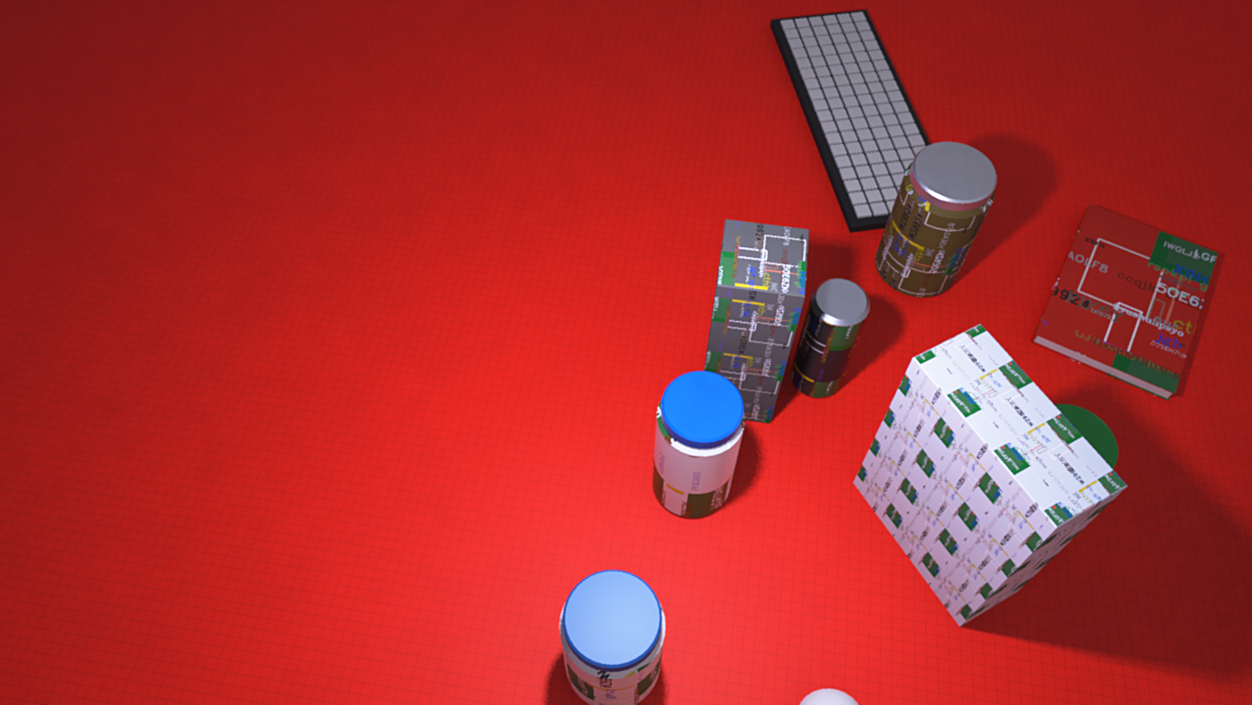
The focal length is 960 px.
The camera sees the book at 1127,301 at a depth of 1.009 m.
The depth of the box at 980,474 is 0.707 m.
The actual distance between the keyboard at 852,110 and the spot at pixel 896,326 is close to 0.305 m.
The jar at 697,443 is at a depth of 0.766 m.
